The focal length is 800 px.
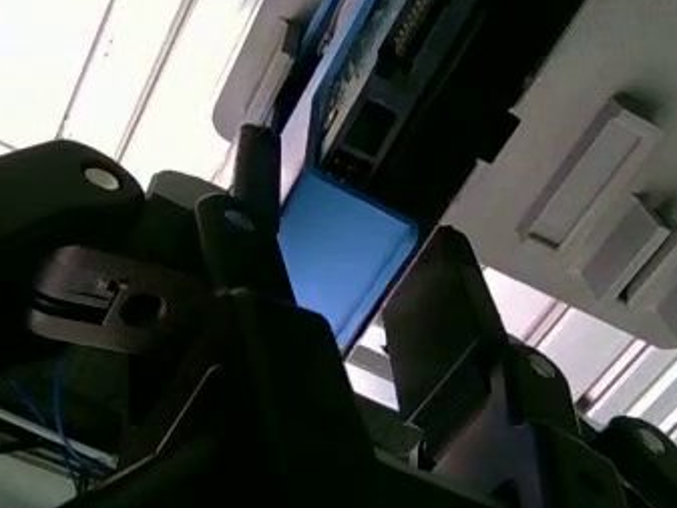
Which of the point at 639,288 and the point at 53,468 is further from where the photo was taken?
the point at 53,468

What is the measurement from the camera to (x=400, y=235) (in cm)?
12.8

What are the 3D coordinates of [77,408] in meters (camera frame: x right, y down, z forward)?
(-0.453, 0.268, 1.346)

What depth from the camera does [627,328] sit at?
0.32 metres

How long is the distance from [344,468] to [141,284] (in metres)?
0.04

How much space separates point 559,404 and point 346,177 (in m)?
0.05

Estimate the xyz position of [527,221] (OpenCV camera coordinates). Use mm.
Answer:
(67, -11, 289)

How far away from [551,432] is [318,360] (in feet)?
0.10

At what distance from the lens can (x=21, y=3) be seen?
26.3 cm

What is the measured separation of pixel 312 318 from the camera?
95 mm

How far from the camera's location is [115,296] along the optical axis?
0.10m

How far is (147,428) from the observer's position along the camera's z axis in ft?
0.33

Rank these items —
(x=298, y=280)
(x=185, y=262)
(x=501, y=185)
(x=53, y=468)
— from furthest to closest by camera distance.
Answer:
(x=53, y=468) > (x=501, y=185) > (x=298, y=280) > (x=185, y=262)

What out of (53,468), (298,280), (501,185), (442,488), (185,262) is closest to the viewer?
(442,488)

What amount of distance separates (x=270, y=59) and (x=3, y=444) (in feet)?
3.68

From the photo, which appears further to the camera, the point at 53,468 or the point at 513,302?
the point at 53,468

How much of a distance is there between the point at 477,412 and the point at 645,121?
18.3 cm

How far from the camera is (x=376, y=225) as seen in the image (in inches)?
5.03

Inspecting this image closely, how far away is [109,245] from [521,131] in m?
0.20

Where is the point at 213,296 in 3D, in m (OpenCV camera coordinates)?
(-0.015, 0.005, 0.097)

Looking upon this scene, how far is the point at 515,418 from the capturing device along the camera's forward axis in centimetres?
10.6

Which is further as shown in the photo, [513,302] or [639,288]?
[513,302]

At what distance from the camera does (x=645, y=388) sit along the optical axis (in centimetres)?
34.4
